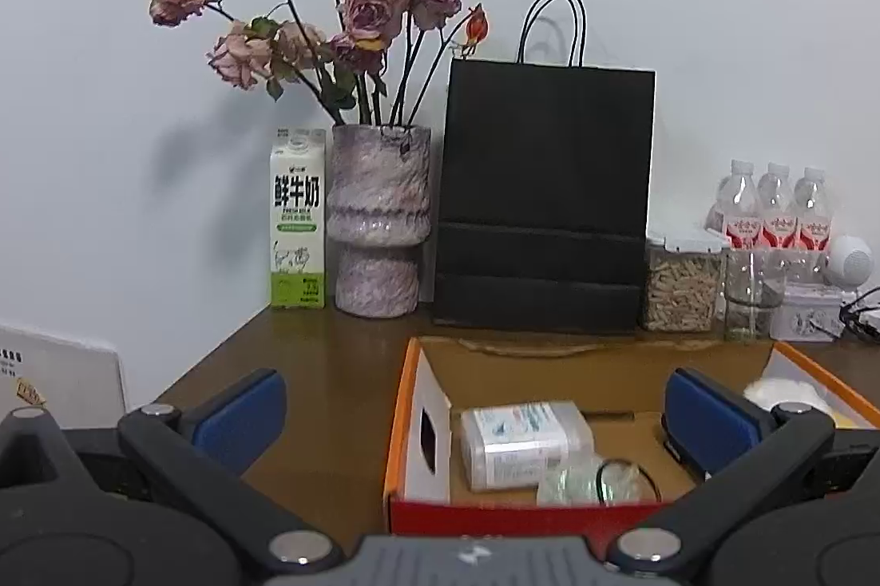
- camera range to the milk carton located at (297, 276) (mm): 751
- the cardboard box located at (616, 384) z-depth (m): 0.488
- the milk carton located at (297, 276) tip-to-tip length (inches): 9.1
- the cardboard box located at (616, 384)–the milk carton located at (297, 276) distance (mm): 445
